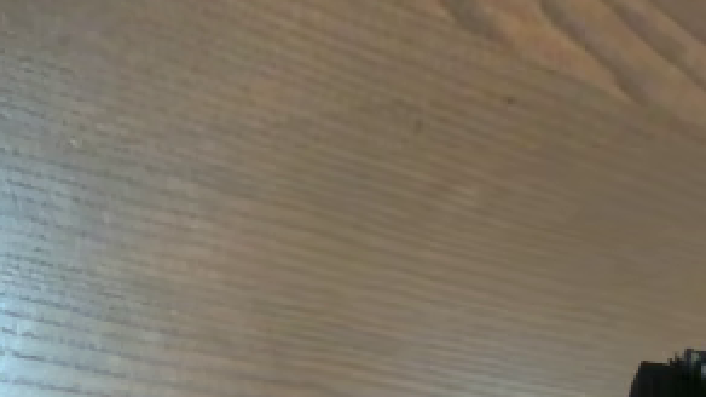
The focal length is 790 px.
Q1. What is the depth value of pixel 533,390? (in centimeters)
A1. around 35.5 centimeters

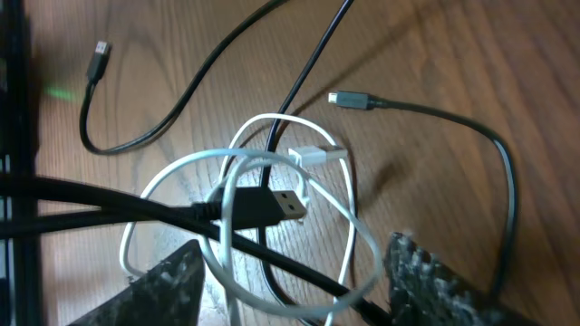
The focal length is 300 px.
Q2. What is the depth value of pixel 530,119? (in centimeters)
A2. around 16.1 centimeters

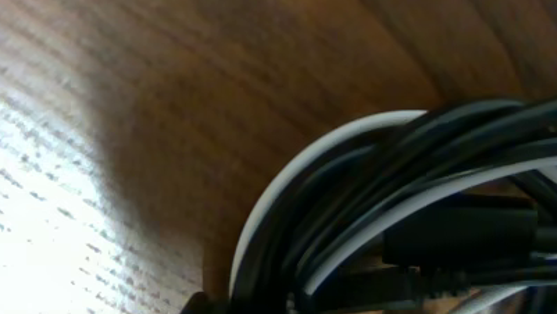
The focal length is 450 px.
Q3. What is the depth value of pixel 65,65? (in centimeters)
A3. around 7.8 centimeters

